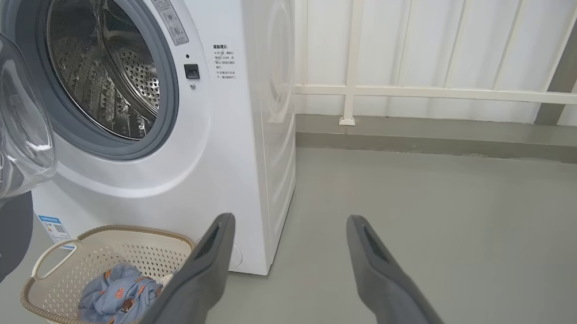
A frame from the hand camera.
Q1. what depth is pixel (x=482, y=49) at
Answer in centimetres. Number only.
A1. 101.4

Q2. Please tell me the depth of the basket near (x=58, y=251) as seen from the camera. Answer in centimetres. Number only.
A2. 51.2

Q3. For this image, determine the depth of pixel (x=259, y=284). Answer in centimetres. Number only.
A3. 58.9

